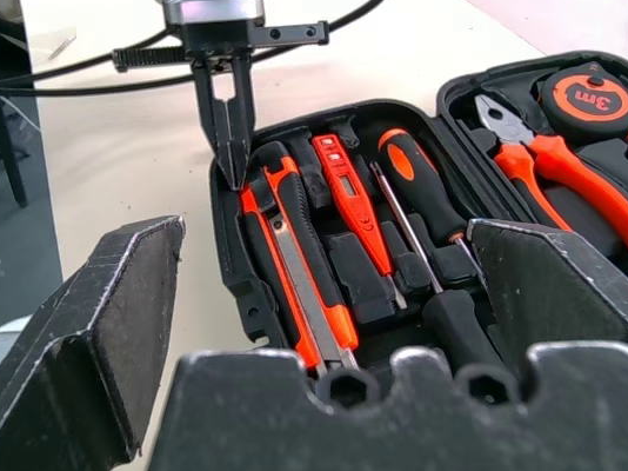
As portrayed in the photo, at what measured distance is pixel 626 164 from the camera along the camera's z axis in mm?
262

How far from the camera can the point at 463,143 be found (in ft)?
0.90

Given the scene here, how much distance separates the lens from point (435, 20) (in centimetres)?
41.4

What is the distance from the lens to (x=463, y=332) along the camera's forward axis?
21.3 centimetres

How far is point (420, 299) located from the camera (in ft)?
0.75

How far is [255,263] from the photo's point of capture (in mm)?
246

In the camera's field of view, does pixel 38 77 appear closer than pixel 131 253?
No

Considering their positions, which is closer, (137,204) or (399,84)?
(137,204)

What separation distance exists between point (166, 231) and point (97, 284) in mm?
29

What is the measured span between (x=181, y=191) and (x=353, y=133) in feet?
0.39

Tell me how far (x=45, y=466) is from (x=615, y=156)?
0.30m

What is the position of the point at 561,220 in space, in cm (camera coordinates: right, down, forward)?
(12.7, -0.8, 24.3)

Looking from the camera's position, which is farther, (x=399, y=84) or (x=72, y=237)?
(x=399, y=84)

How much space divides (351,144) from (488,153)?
81mm

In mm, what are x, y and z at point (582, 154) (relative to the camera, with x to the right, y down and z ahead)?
(153, -46, 269)

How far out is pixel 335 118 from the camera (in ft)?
0.98

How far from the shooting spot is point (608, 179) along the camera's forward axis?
0.25 meters
